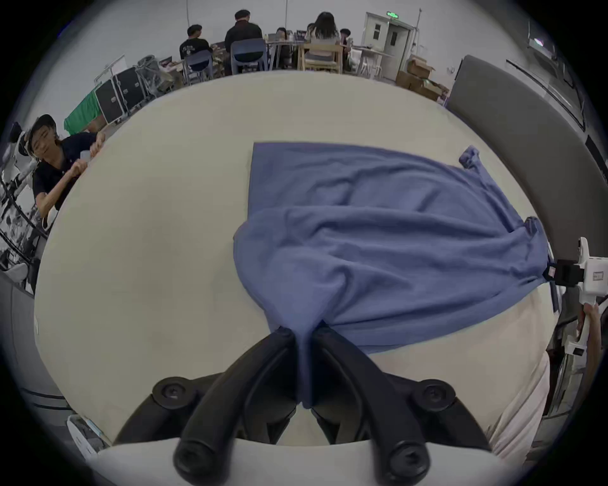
Say the depth of pixel 374,112. Answer: 40.6 centimetres
Tell me the distance from the viewpoint to pixel 393,116. Answer: 41.2 centimetres
What's the depth of pixel 211,104 in this frame? Answer: 41.7 centimetres
From where the camera sits, does pixel 332,87 lie nearer than pixel 221,104? Return a boolean. Answer: false
Give me the range from the camera to pixel 175,122. Answer: 37.0 centimetres
distance from camera to pixel 291,102? Answer: 40.0 centimetres
Please compute the straight-line distance between pixel 374,112 and pixel 221,104. Answer: 46.1 centimetres
